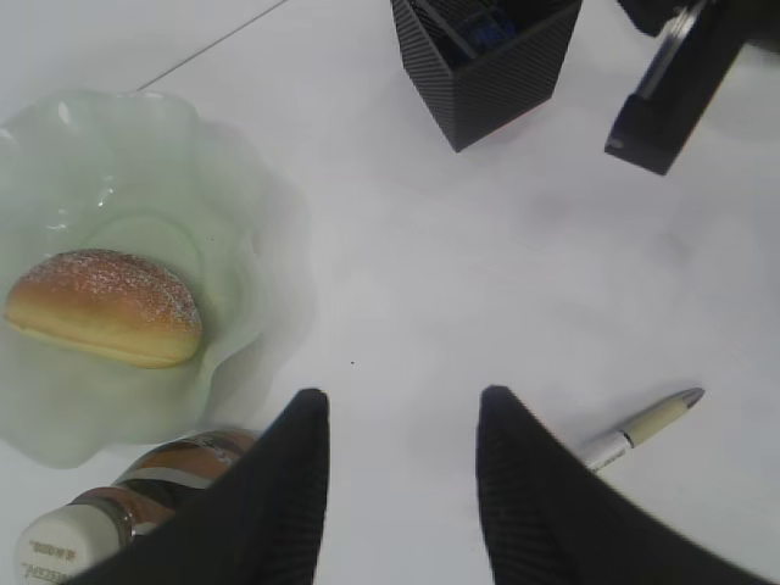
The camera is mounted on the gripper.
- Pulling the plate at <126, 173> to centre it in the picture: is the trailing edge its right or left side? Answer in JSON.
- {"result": "left"}
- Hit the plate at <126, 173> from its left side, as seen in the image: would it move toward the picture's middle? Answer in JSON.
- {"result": "yes"}
